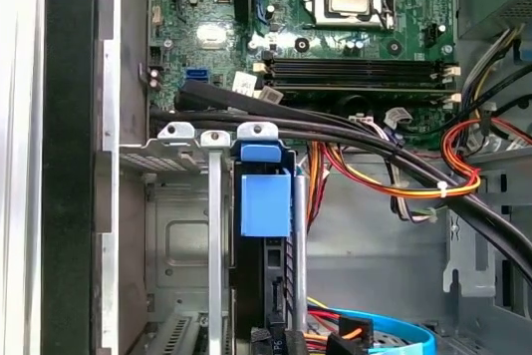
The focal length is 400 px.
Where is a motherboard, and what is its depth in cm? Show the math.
Location: (339, 31)
Opposite edges: (148, 39), (453, 39)
Size in pixels = 453 − 148 = 305 px
Actual size ≈ 24.5 cm
Distance = focal length × actual size ÷ size in pixels = 400 × 24.5 ÷ 305 = 32.1 cm
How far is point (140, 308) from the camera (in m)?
0.282
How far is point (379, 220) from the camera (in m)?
0.327
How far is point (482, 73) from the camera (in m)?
0.306
